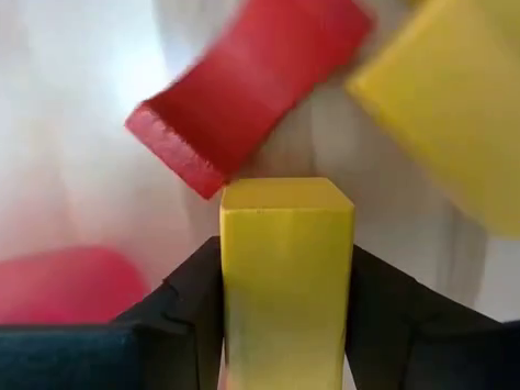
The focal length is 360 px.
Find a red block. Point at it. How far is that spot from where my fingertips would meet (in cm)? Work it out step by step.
Where the fingertips would meet: at (275, 258), depth ~ 11.0 cm
Red block: at (203, 124), depth ~ 10.0 cm
Forward = object depth - fingertip depth = 10.0 - 11.0 = -1.0 cm
Right of the fingertips ~ -2.1 cm
Down from the fingertips ~ -3.9 cm
Total distance = sqrt(forward**2 + right**2 + down**2) = sqrt((-1.0)**2 + (-2.1)**2 + (-3.9)**2) = 4.5 cm
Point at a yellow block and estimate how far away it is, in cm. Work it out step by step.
Location: (286, 215)
Edge pixels: (225, 283), (348, 283)
Apparent size = 348 - 225 = 123 px
Real size ~ 2.8 cm
Distance from the camera = focal length * real size / apparent size = 360 * 2.8 / 123 = 8.2 cm
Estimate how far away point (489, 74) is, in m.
0.079
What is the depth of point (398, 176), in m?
0.118
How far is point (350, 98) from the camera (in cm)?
11.2
